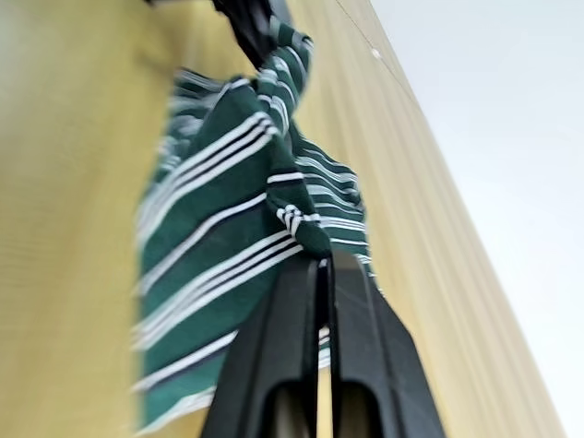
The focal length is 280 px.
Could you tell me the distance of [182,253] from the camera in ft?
0.488

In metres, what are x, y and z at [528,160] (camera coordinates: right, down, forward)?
(0.487, -0.119, 0.580)

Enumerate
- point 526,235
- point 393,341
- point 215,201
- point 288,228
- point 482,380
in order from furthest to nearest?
1. point 526,235
2. point 482,380
3. point 215,201
4. point 288,228
5. point 393,341

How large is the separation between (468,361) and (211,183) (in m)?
0.412

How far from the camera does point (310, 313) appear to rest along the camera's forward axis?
0.065m

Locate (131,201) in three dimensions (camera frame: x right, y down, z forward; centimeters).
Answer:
(-10.1, -1.1, 17.8)

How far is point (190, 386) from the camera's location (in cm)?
13.5

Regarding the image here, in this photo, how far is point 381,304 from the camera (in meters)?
0.066

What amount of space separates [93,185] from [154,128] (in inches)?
2.62

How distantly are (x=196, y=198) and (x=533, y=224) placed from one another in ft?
2.189

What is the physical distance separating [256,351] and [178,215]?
0.366 feet

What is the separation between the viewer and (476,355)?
1.265 feet

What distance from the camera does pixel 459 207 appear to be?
646 millimetres

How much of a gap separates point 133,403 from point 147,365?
0.017 meters

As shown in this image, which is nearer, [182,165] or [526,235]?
[182,165]

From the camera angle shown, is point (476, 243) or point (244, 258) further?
point (476, 243)

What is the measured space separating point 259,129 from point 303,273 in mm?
75

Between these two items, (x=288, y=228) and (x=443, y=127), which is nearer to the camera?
(x=288, y=228)

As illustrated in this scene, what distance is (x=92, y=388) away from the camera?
5.00 inches

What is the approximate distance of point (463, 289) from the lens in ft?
1.514

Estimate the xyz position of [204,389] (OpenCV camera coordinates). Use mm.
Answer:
(-43, 83, 132)

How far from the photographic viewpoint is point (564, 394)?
45.3cm

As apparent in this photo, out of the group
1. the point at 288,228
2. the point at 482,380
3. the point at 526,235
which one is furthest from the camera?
the point at 526,235
